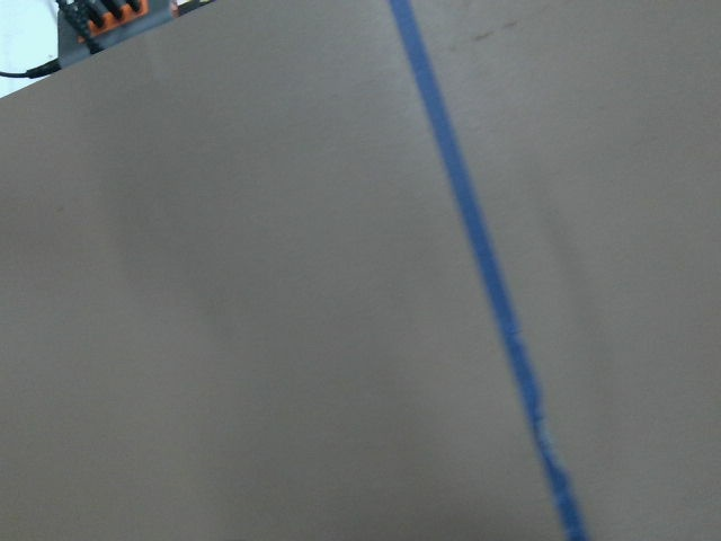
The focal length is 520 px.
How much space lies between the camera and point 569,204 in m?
0.257

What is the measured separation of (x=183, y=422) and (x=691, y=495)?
0.824ft

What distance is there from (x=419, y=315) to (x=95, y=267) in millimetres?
181

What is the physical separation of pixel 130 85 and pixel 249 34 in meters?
0.074

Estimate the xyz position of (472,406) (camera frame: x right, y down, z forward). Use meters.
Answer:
(0.055, 0.068, 0.257)

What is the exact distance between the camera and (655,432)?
0.244 meters

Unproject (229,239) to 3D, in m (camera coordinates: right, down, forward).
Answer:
(-0.071, -0.016, 0.281)

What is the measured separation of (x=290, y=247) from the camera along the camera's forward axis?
276 millimetres

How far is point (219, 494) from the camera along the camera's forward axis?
269mm

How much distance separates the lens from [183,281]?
0.282m

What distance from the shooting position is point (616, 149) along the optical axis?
256 mm

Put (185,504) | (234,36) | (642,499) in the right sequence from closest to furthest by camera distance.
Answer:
1. (642,499)
2. (185,504)
3. (234,36)

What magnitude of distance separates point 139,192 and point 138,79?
65 mm

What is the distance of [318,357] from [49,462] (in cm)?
16.1

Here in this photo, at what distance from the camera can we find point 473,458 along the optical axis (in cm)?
25.5

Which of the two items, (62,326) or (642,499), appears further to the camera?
(62,326)

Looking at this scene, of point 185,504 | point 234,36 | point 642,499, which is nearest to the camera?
point 642,499

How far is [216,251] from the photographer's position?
281 millimetres

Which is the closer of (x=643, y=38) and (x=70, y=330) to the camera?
(x=643, y=38)

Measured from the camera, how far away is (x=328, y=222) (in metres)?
0.274

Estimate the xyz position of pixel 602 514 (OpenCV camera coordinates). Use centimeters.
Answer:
(11.3, 11.6, 24.5)

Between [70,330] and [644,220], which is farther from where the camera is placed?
[70,330]

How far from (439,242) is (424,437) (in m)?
0.098
